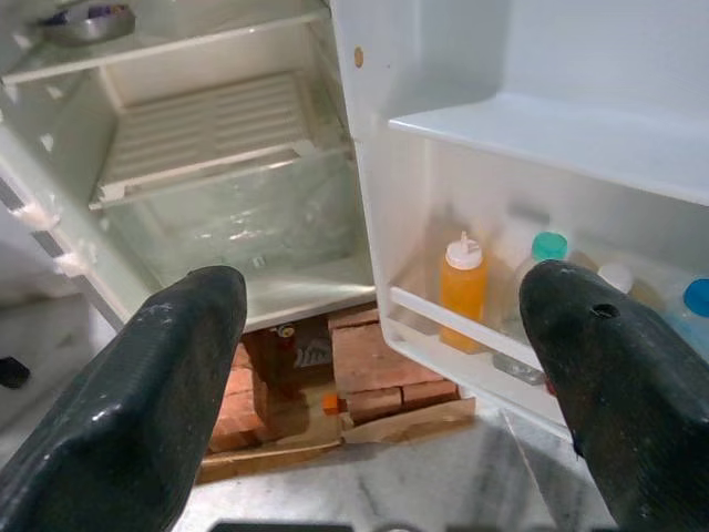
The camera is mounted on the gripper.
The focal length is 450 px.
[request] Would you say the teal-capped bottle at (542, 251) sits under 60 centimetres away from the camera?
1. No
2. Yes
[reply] 2
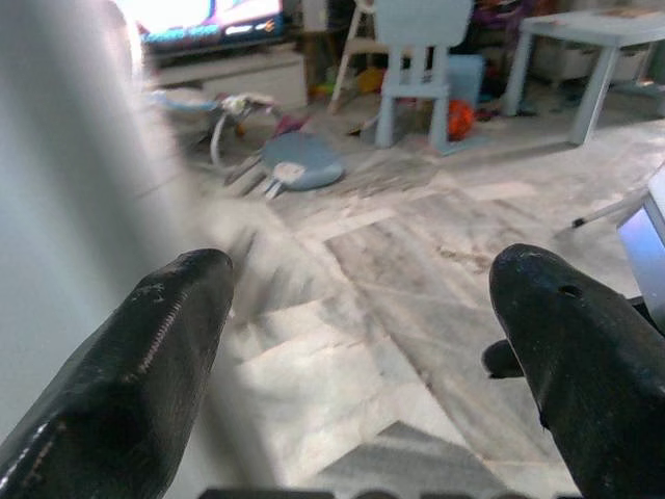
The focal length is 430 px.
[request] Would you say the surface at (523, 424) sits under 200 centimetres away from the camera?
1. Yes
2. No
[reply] 1
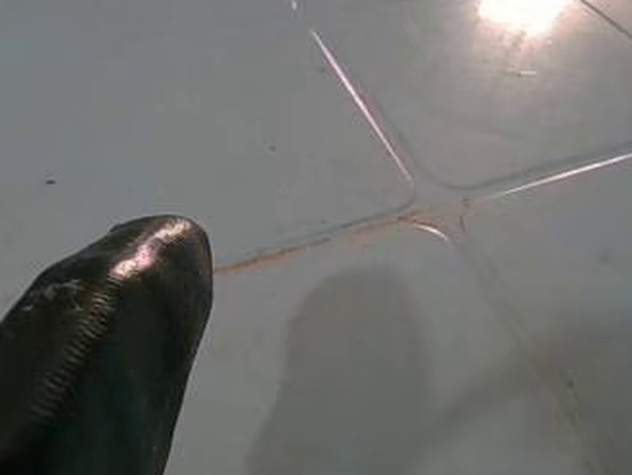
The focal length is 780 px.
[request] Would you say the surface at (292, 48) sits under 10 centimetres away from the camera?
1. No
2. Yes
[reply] 1
